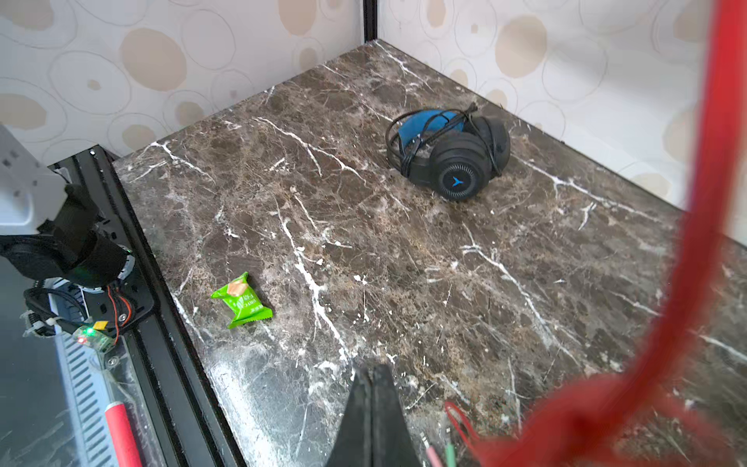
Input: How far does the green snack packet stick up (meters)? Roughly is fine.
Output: It stands 0.03 metres high.
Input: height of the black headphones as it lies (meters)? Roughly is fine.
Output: It stands 0.10 metres high.
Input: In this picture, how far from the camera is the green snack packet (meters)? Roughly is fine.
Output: About 0.34 metres.
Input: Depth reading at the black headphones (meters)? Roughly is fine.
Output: Looks like 0.39 metres.
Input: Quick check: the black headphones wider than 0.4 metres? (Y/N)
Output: N
